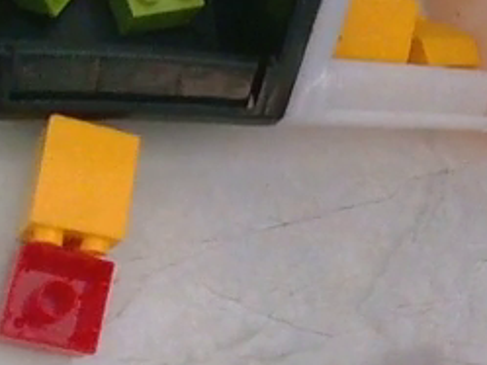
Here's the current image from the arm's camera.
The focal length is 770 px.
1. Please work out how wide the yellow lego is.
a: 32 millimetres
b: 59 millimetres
a
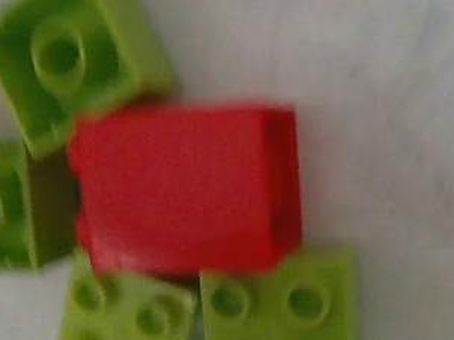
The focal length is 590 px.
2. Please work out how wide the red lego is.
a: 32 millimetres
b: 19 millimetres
a
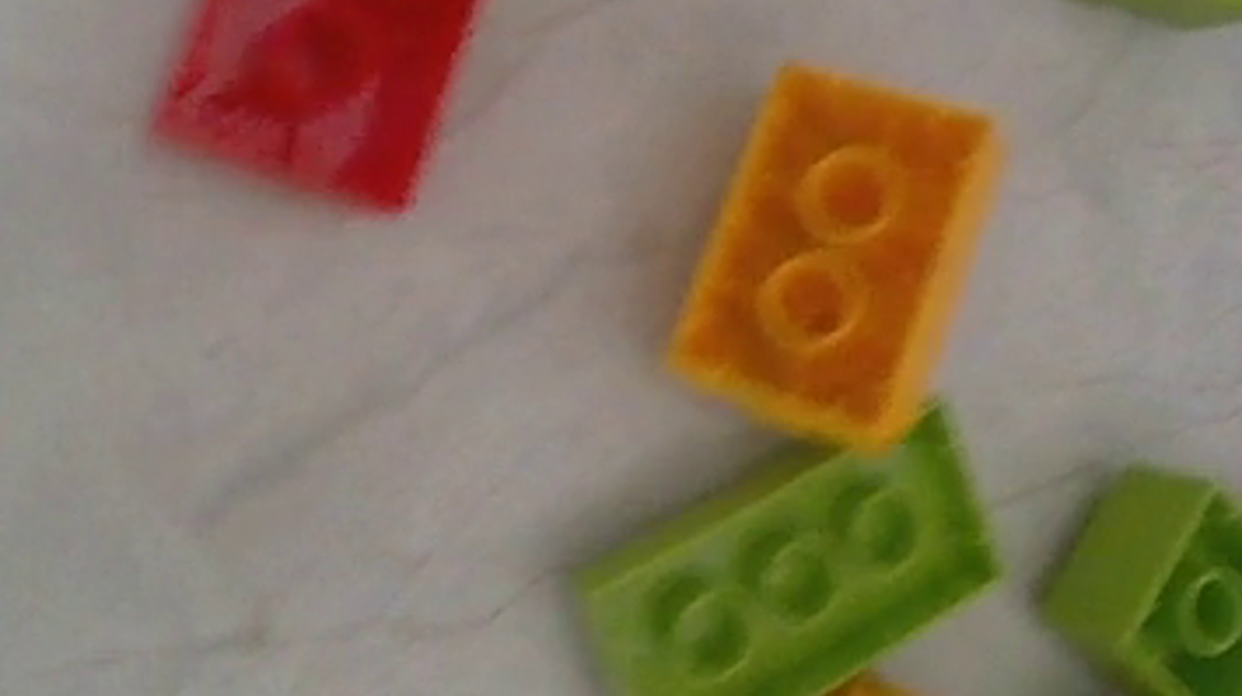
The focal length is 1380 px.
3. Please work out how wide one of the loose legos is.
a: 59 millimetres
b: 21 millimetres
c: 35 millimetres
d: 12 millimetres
c
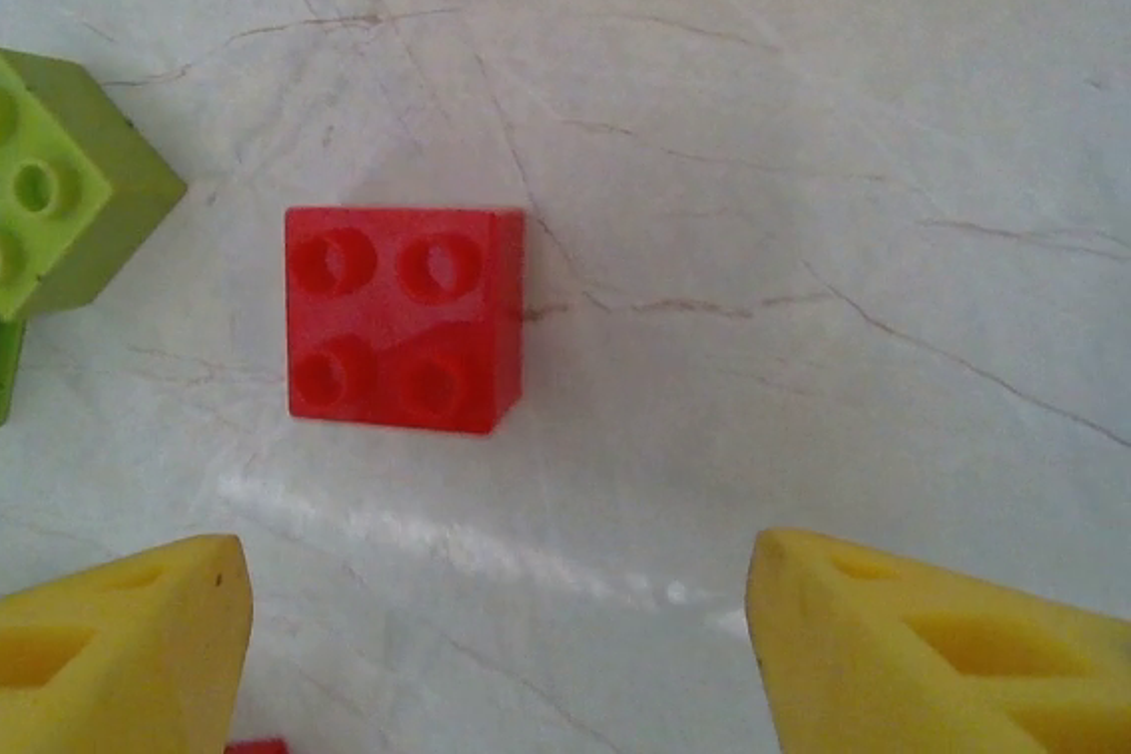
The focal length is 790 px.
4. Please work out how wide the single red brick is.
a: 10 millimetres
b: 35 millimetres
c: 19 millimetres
b
